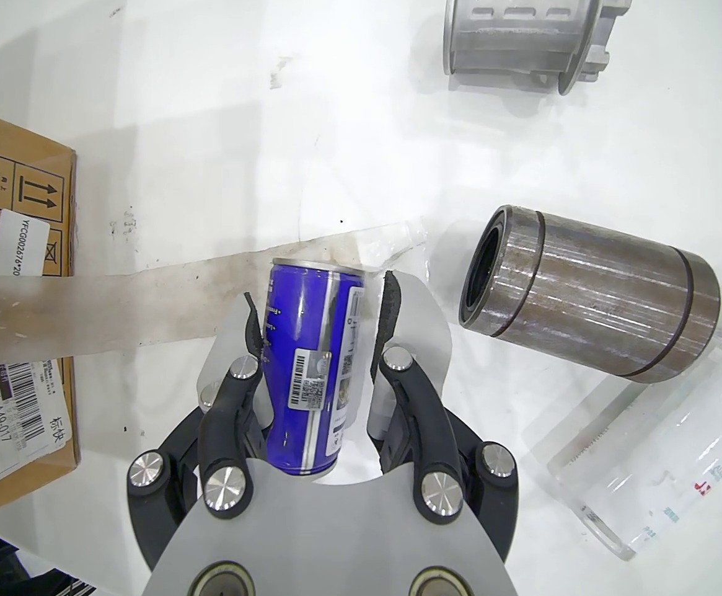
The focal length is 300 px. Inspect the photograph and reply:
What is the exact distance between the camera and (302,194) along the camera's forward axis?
168 mm

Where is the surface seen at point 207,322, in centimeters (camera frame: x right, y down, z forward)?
(-9.9, 1.7, 18.1)

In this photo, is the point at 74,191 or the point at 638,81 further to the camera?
the point at 74,191

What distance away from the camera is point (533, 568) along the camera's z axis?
5.91 inches

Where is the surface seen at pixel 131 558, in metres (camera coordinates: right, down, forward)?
(-0.163, 0.185, 0.192)

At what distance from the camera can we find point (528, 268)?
101 mm

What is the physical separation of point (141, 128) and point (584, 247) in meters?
0.26

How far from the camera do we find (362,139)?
161 millimetres

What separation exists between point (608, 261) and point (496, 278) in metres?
0.04

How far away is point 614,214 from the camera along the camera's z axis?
142 mm

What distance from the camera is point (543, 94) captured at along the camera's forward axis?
0.476 feet

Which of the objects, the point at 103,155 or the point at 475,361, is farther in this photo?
the point at 103,155

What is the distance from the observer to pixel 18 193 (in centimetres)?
15.5

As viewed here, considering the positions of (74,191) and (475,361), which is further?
(74,191)

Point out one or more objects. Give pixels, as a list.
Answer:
- small can (312,353)
- metal sleeve (591,299)
- clear tube (645,459)
- grey metal casting (521,33)

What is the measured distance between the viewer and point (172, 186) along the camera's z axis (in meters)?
0.18

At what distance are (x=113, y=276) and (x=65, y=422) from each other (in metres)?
0.11

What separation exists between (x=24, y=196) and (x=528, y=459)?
322mm
